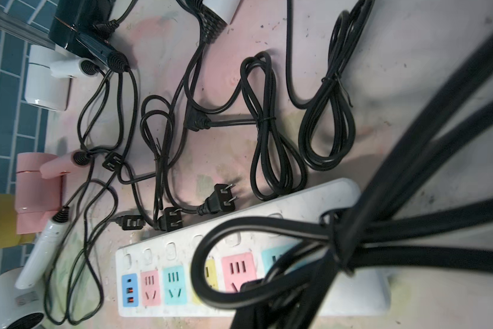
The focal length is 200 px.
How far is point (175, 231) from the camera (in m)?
0.21
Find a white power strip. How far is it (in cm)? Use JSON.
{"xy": [154, 290], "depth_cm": 21.7}
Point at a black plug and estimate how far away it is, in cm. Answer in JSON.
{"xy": [170, 221], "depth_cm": 23.7}
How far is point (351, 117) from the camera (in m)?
0.14
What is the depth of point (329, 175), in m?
0.16
